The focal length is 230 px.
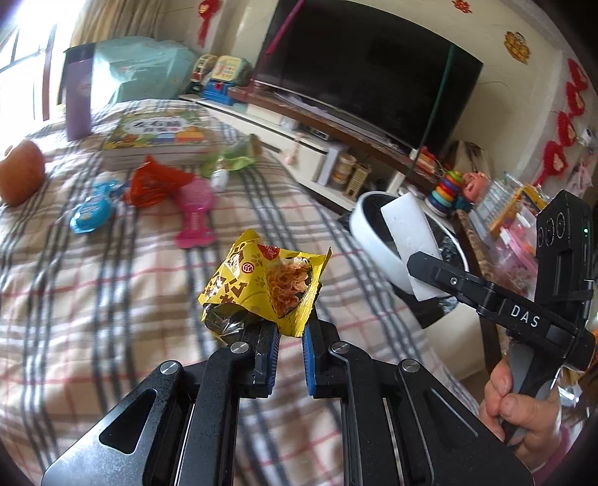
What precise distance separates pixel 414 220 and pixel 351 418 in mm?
140

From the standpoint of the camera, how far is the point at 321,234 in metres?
0.254

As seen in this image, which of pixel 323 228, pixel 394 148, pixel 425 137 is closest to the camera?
pixel 323 228

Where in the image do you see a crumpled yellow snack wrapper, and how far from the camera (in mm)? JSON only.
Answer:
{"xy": [262, 284], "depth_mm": 101}

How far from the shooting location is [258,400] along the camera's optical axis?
12.2cm

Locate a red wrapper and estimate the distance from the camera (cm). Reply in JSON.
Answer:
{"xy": [156, 183], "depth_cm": 19.3}

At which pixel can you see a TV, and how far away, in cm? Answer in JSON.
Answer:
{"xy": [366, 71], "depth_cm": 91.3}

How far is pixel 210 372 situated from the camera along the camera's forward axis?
0.064 m

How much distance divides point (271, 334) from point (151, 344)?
96 millimetres

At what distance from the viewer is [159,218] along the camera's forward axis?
0.204 meters

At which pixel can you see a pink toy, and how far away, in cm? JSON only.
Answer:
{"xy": [194, 212], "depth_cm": 21.3}

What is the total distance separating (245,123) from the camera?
118.4cm

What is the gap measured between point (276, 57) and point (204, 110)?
1.042m

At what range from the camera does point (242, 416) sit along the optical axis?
0.111 meters

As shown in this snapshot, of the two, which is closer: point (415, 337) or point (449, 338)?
point (415, 337)

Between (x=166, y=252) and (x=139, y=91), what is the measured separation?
1570mm

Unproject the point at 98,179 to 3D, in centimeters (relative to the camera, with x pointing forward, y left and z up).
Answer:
(21.2, 24.3, 8.6)

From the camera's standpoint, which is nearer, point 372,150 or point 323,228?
point 323,228

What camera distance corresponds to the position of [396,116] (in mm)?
974

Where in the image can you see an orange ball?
(21, 172)

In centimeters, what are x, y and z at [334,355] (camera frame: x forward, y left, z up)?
(7.4, -1.7, -3.9)

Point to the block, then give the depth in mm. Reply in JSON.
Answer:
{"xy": [407, 239], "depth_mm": 150}

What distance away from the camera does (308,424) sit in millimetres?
119
